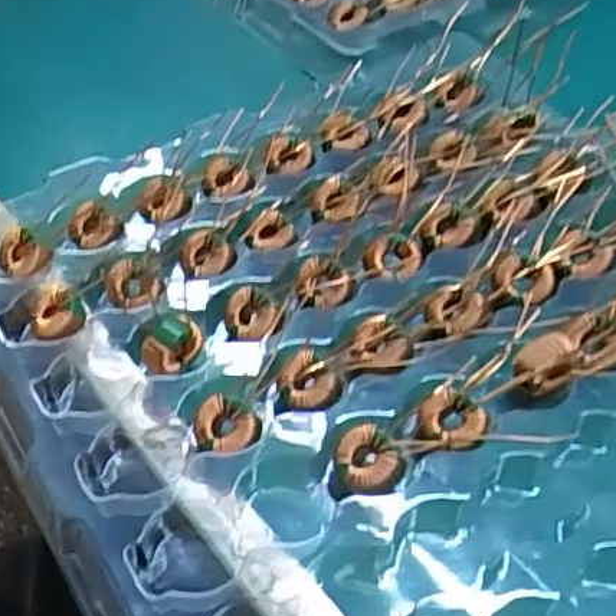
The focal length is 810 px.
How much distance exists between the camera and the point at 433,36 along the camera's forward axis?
436 millimetres

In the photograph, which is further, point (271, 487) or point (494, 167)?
point (494, 167)

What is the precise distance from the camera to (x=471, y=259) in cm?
32.7

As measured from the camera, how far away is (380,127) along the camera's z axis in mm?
384

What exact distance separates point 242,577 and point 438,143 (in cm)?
22.1

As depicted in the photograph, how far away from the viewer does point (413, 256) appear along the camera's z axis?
329 mm

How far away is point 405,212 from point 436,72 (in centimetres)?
9.7

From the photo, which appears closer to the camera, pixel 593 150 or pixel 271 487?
pixel 271 487

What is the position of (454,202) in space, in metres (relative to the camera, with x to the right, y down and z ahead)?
(0.059, -0.043, 0.351)

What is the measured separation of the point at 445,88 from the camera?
407 mm

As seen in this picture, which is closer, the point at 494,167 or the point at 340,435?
the point at 340,435

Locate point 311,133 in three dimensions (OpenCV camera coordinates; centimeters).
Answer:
(0.0, -7.8, 37.5)

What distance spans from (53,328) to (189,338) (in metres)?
0.051

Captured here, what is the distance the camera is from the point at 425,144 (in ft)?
1.240

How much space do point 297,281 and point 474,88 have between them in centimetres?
15.8

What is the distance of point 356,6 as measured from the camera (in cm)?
46.3

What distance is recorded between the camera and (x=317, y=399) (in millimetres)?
277

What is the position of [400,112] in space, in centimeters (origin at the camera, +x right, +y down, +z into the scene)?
(4.1, -8.9, 39.3)

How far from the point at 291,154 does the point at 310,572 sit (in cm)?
19.3

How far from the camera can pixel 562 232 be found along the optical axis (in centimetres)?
34.2

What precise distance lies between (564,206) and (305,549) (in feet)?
0.602
